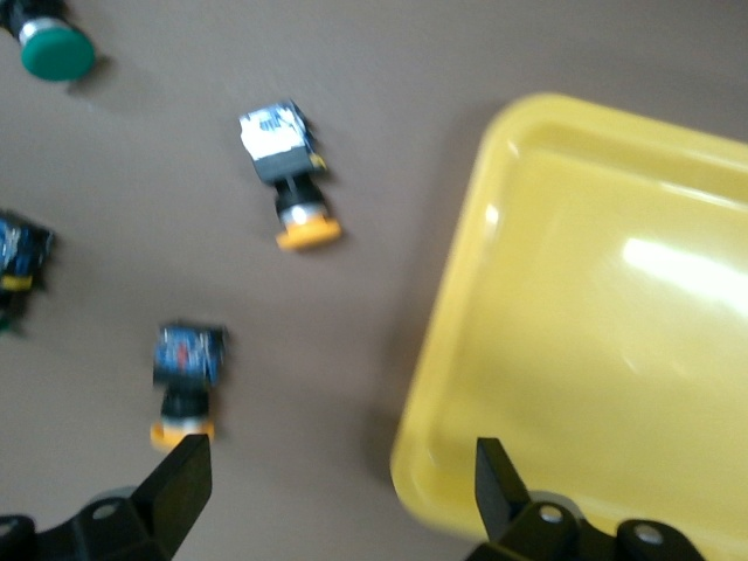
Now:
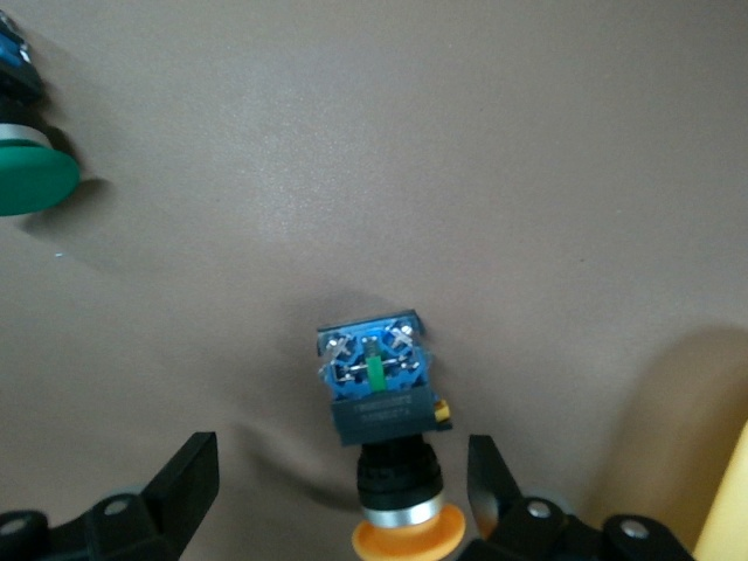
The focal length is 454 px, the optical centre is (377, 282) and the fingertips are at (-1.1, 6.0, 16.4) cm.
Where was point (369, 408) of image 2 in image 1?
[275, 160]
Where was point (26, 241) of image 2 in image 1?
[68, 100]
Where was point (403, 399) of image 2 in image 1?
[289, 151]
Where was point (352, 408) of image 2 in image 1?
[266, 162]
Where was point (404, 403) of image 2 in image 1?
[290, 154]
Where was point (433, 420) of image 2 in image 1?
[311, 164]
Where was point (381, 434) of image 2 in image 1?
[285, 174]
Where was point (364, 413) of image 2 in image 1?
[272, 163]
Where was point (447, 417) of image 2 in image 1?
[320, 164]
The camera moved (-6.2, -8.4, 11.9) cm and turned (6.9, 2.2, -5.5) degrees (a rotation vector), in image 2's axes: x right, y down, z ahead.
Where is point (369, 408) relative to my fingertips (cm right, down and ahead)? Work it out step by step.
Match in image 1: (275, 160)
Lens distortion: small
Without the rotation = (275, 160) rotated by (-6.9, -2.2, 5.5) degrees = (269, 206)
Parallax in y = 206 - 408 = -202 px
Pixels from centre = 206 - 282 = -76 px
Depth = (focal length * move down - pixels from centre * move ahead) / parallax = (454 * (-8.4) - (-76) * 11.9) / (-202) = (-3813.6 - (-904.4)) / (-202) = -2909.2 / (-202) = 14.4 cm
Right of the camera = (x - centre x) * depth / focal length = (369 - 377) * 14.4 / 454 = -0.3 cm
Down from the camera = (y - centre y) * depth / focal length = (408 - 282) * 14.4 / 454 = 4.0 cm
Offset = (right, down, depth) - fingertips = (-0.3, 4.0, 14.4) - (-1.1, 6.0, 16.4) = (0.8, -2.0, -2.0) cm
Is that point where the fingertips would close? no
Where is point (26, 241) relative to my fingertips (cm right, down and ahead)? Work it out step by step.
Match in image 1: (68, 100)
Lens distortion: small
Without the rotation = (68, 100) rotated by (-6.9, -2.2, 5.5) degrees = (72, 128)
Parallax in y = 128 - 241 = -113 px
Pixels from centre = 128 - 282 = -154 px
Depth = (focal length * move down - pixels from centre * move ahead) / parallax = (454 * (-8.4) - (-154) * 11.9) / (-113) = (-3813.6 - (-1832.6)) / (-113) = -1981 / (-113) = 17.5 cm
Right of the camera: about -13.7 cm
Down from the camera: about -1.6 cm
Offset = (right, down, depth) - fingertips = (-13.7, -1.6, 17.5) - (-1.1, 6.0, 16.4) = (-12.6, -7.6, 1.1) cm
Is that point where the fingertips would close? no
